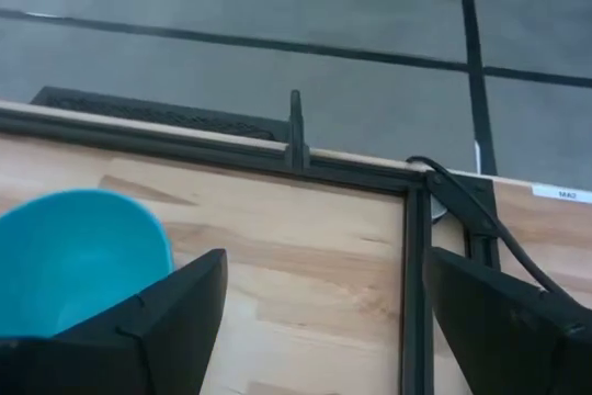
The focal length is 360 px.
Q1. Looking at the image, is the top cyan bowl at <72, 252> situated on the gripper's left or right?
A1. left

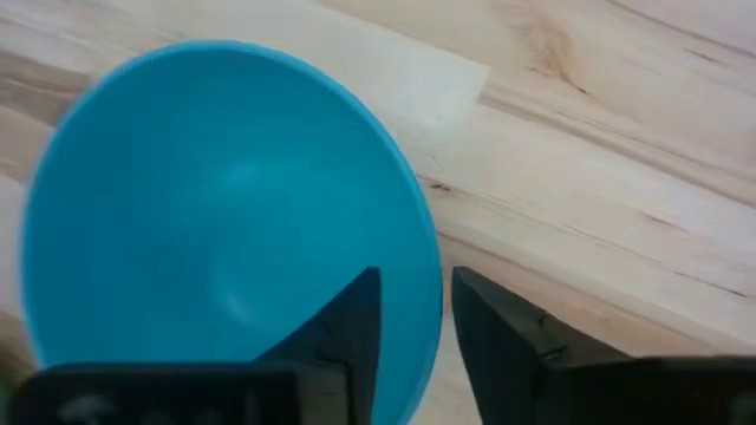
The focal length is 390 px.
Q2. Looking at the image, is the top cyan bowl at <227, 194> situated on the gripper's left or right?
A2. left

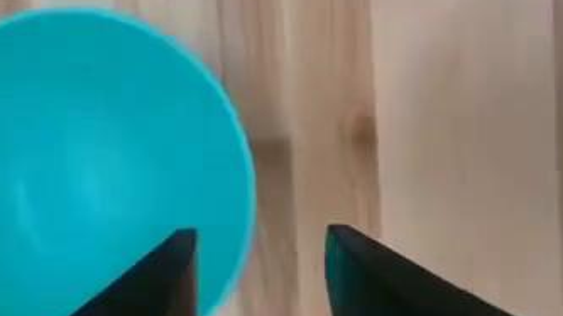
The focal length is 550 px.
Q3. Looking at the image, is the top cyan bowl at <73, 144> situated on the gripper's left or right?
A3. left

